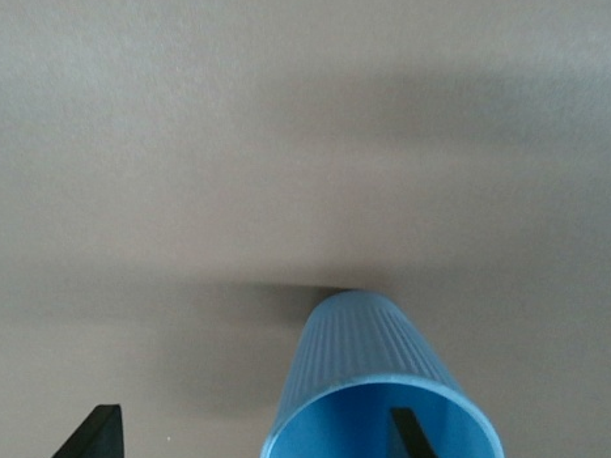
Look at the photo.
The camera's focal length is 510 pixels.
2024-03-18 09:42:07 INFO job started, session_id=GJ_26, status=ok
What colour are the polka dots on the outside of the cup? No polka dots; it has ridges.
Next: the surface at x=221, y=8 or the surface at x=567, y=292, which is closer to the camera? The surface at x=221, y=8
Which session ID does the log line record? The log line records the session ID GJ_26.
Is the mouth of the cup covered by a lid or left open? The mouth of the cup is open, with no lid on it.
how far is it the surface at x=151, y=54 to the cup at pixel x=366, y=350
A rough figure will do. Say it as you would aloud. One hundred sixty-two millimetres
Hey, which is nearer the camera, the cup at pixel x=366, y=350 or the surface at x=241, y=110? The cup at pixel x=366, y=350
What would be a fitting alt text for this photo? A blue cup on a plain greyish-beige surface, with dark gripper tips at the bottom edge.
